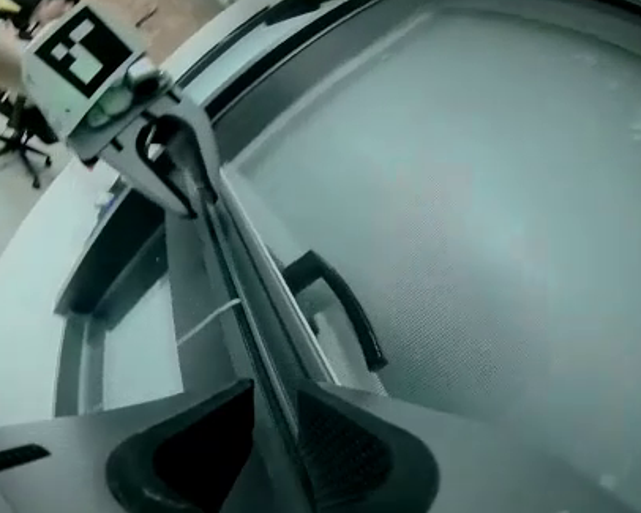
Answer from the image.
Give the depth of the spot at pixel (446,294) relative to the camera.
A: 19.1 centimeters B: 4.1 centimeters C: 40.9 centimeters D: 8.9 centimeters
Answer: A
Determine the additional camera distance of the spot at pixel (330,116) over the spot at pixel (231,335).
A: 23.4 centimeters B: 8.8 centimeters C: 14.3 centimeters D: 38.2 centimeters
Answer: A
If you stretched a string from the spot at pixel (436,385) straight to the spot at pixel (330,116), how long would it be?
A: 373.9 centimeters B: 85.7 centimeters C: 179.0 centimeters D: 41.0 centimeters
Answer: D
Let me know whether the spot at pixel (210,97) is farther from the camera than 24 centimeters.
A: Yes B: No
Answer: A
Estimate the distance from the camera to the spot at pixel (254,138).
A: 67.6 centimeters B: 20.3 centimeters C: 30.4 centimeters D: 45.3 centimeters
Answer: D
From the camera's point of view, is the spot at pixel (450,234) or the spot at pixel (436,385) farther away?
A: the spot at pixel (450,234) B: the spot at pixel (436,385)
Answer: A
